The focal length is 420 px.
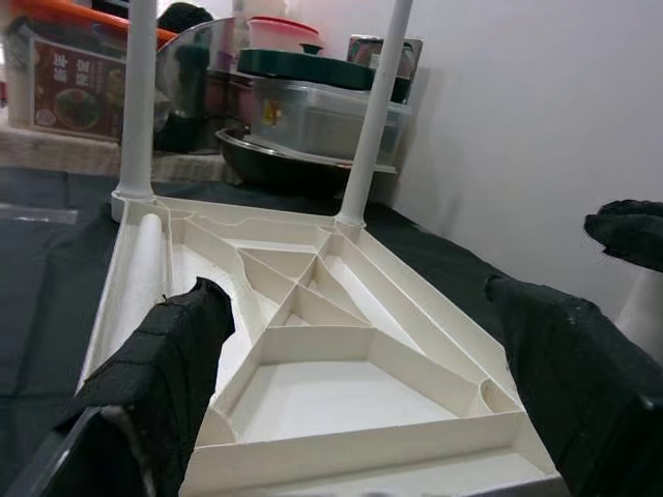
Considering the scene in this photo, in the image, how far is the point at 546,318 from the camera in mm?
81

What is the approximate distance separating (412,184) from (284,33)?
0.55 meters

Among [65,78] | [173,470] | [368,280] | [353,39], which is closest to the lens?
[173,470]

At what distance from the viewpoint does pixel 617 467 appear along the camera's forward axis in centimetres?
6.3

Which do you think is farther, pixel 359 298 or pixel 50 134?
pixel 50 134

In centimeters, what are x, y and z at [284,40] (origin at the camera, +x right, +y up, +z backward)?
(-12.9, 54.5, -109.6)

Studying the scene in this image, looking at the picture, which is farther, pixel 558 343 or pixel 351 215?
pixel 351 215

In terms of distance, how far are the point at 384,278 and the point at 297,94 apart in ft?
1.48

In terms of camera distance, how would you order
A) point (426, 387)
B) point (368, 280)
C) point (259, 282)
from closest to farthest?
point (426, 387), point (259, 282), point (368, 280)

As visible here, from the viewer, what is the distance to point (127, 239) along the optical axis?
1.455 ft

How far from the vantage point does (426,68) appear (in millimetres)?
869

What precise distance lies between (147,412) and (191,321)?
21 millimetres

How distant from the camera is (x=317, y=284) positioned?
482 mm

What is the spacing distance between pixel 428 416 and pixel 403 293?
0.18 meters

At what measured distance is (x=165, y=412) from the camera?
0.222ft

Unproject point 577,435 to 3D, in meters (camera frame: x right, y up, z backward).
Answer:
(0.041, -0.032, -0.071)

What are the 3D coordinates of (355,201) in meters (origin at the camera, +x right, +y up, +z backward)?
(0.035, 0.075, -0.666)

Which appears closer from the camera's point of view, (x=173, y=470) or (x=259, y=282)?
(x=173, y=470)

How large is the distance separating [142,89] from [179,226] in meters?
0.17

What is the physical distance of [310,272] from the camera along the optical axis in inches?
18.84

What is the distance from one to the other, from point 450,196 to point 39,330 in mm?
707

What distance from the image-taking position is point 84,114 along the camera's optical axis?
879mm

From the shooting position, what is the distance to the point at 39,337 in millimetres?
304
